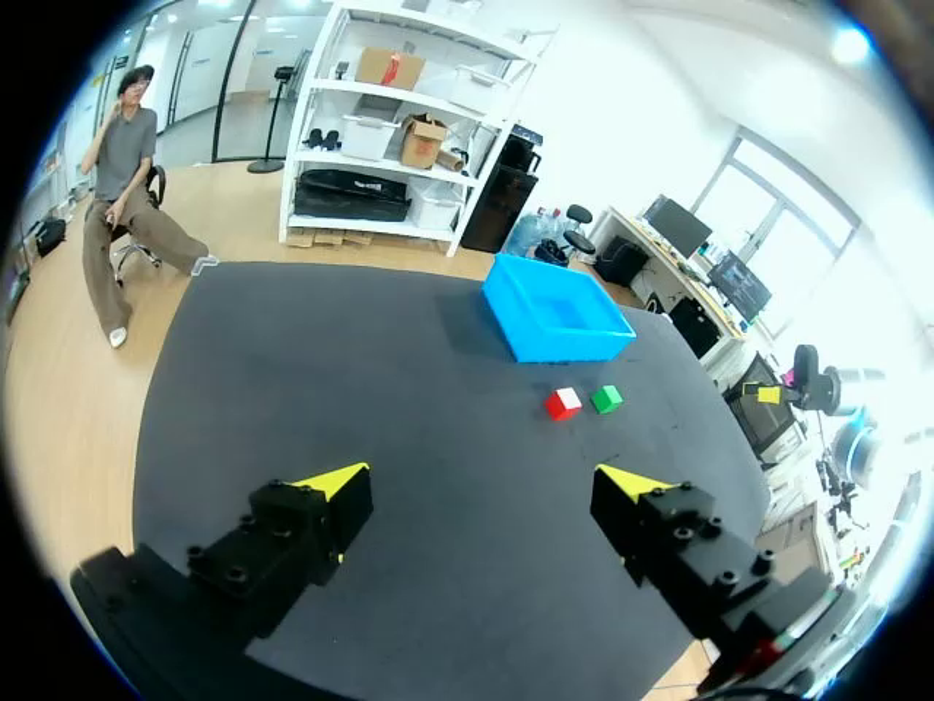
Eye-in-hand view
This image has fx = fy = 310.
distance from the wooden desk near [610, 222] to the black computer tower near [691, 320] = 117.5 cm.
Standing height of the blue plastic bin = 7.1 cm.
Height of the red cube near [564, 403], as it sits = 2.8 cm.
